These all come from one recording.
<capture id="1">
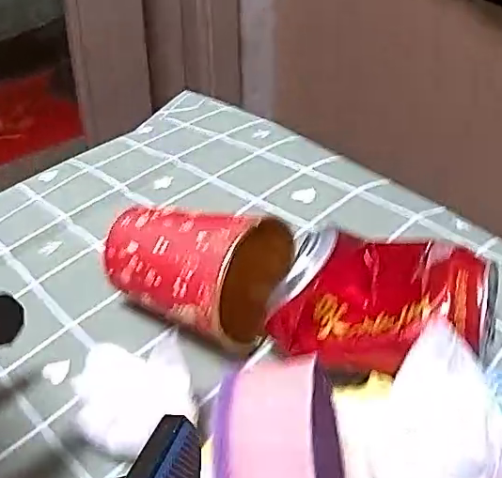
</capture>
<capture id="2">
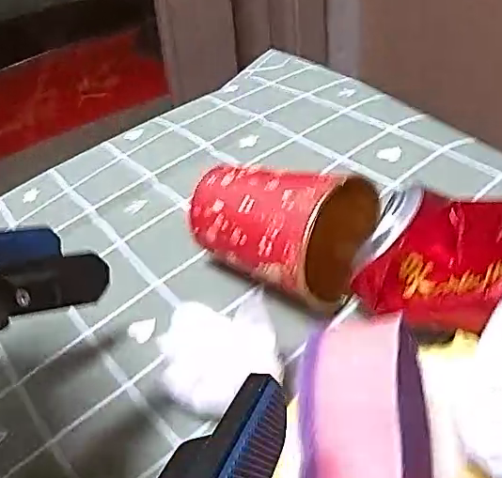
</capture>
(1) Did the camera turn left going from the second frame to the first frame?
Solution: no
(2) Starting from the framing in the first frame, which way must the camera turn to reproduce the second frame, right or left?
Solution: left
